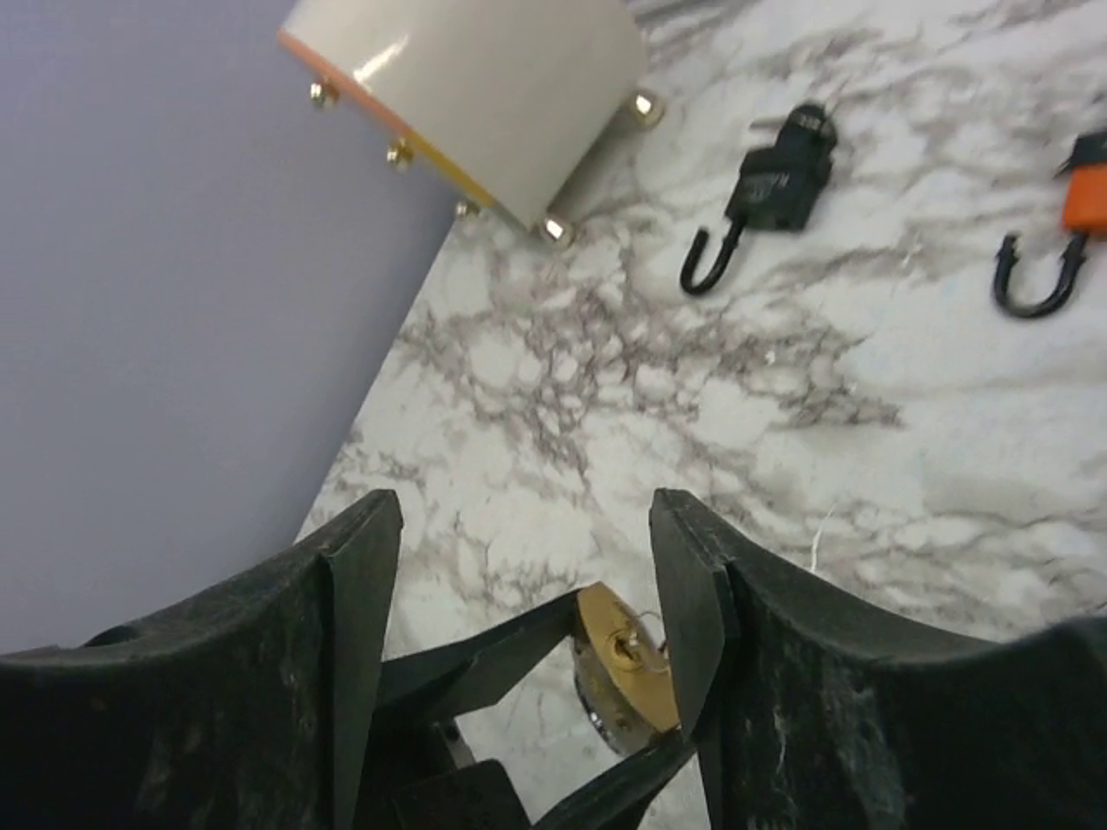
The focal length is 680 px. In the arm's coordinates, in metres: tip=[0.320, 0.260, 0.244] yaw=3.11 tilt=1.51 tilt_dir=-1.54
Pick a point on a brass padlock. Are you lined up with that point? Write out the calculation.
Brass padlock: at (625, 678)
Going straight down, the gripper lands at: (893, 682)
Offset right in the picture ~ -0.029 m
Offset up in the picture ~ -0.020 m
Picture right, in the arm's axes = (cos(yaw), sin(yaw)) = (cos(3.11), sin(3.11)) = (-1.000, 0.032)
Picture up, in the arm's axes = (-sin(yaw), cos(yaw)) = (-0.032, -1.000)
Move = offset right * picture right + offset up * picture up = -0.029 * (-1.000, 0.032) + (-0.020) * (-0.032, -1.000) = (0.030, 0.019) m
Target = tip + move = (0.320, 0.260) + (0.030, 0.019) = (0.350, 0.279) m
Distance to move = sqrt(0.030**2 + 0.019**2) = 0.036 m
Lined up (within 0.02 m)? 0.036 >= 0.02, so no
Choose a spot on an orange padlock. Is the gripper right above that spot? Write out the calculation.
Orange padlock: at (1078, 199)
Going straight down, the gripper lands at: (893, 682)
Offset right in the picture ~ 0.142 m
Offset up in the picture ~ 0.176 m
Picture right, in the arm's axes = (cos(yaw), sin(yaw)) = (cos(3.11), sin(3.11)) = (-1.000, 0.032)
Picture up, in the arm's axes = (-sin(yaw), cos(yaw)) = (-0.032, -1.000)
Move = offset right * picture right + offset up * picture up = 0.142 * (-1.000, 0.032) + 0.176 * (-0.032, -1.000) = (-0.148, -0.171) m
Target = tip + move = (0.320, 0.260) + (-0.148, -0.171) = (0.172, 0.089) m
Distance to move = sqrt((-0.148)**2 + (-0.171)**2) = 0.226 m
Lined up (within 0.02 m)? 0.226 >= 0.02, so no
